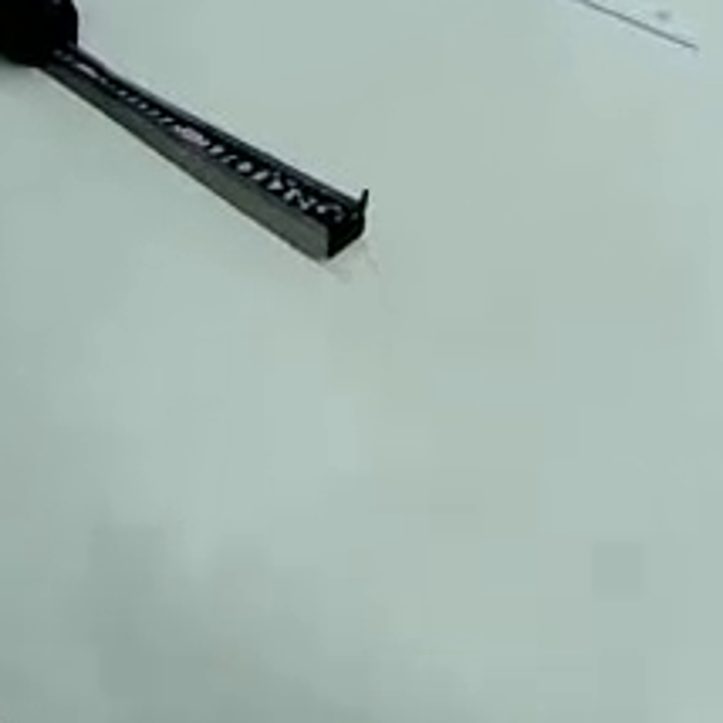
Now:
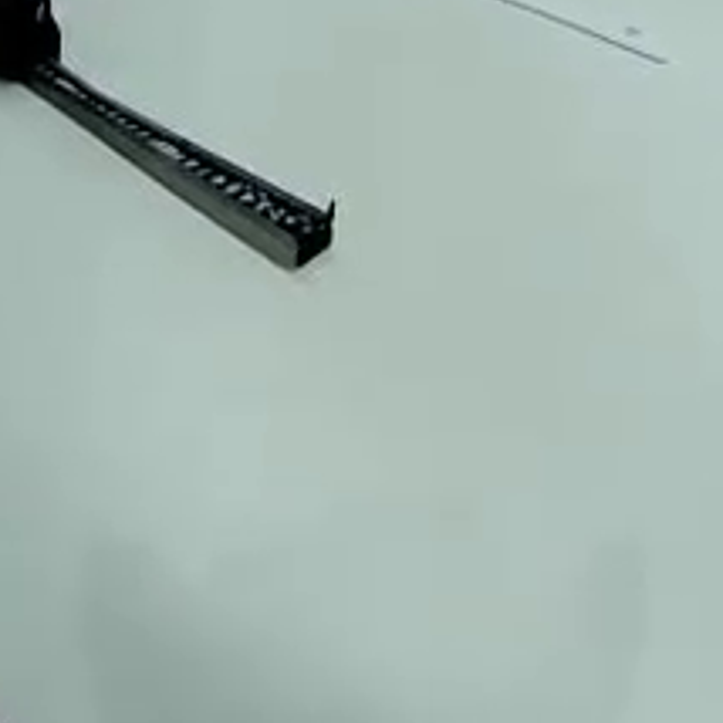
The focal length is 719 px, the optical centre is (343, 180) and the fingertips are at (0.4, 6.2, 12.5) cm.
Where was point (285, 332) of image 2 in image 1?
[310, 322]
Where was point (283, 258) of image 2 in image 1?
[313, 248]
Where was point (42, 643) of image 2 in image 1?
[49, 639]
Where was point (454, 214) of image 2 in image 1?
[486, 202]
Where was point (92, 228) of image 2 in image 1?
[114, 216]
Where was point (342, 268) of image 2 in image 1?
[372, 258]
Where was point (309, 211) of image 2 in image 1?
[340, 200]
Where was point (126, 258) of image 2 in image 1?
[149, 247]
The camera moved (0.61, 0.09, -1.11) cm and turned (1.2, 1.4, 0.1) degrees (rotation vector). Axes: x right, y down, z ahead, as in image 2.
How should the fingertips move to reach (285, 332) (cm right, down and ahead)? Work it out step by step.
Match in image 1: (310, 322)
Lens distortion: too large to triangulate
Depth by eye ≈ 29.0 cm
Right of the camera = (x - centre x) × depth / focal length = (285 - 343) × 29.0 / 719 = -2.3 cm
Down from the camera = (y - centre y) × depth / focal length = (332 - 180) × 29.0 / 719 = 6.1 cm
Offset = (right, down, depth) - fingertips = (-2.3, 6.1, 29.0) - (0.4, 6.2, 12.5) = (-2.7, -0.1, 16.5) cm
Between the fingers? no
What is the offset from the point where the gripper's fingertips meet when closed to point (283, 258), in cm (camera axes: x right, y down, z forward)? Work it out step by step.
Match in image 1: (313, 248)
Lens distortion: too large to triangulate
Depth by eye ≈ 31.9 cm
Right of the camera = (x - centre x) × depth / focal length = (283 - 343) × 31.9 / 719 = -2.7 cm
Down from the camera = (y - centre y) × depth / focal length = (258 - 180) × 31.9 / 719 = 3.5 cm
Offset = (right, down, depth) - fingertips = (-2.7, 3.5, 31.9) - (0.4, 6.2, 12.5) = (-3.1, -2.7, 19.4) cm
Between the fingers? no
